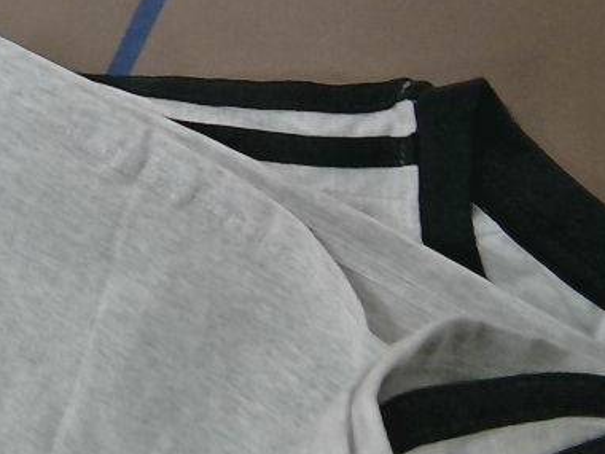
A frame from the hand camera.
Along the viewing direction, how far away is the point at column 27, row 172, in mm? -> 310 mm
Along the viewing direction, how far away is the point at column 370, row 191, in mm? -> 275 mm
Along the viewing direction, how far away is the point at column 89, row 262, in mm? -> 304 mm
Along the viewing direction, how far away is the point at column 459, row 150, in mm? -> 265 mm
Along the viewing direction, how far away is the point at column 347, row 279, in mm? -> 277 mm
